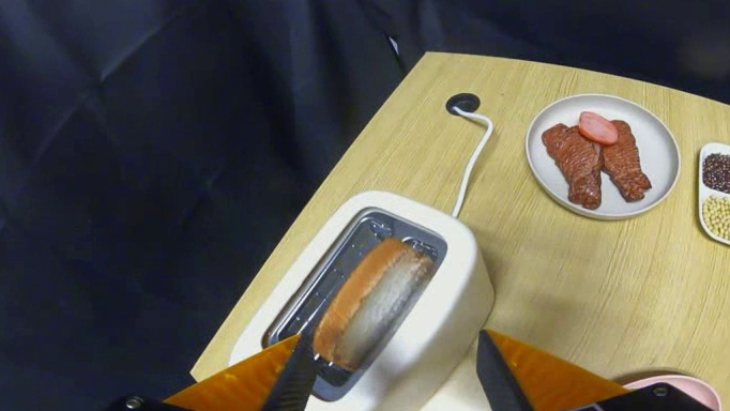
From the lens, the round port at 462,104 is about five hundred thirty-eight millimetres away.
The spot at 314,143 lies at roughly nine hundred fifty-three millimetres from the camera.
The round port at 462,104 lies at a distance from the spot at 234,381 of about five hundred forty-seven millimetres.
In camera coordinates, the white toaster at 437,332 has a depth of two hundred five millimetres.
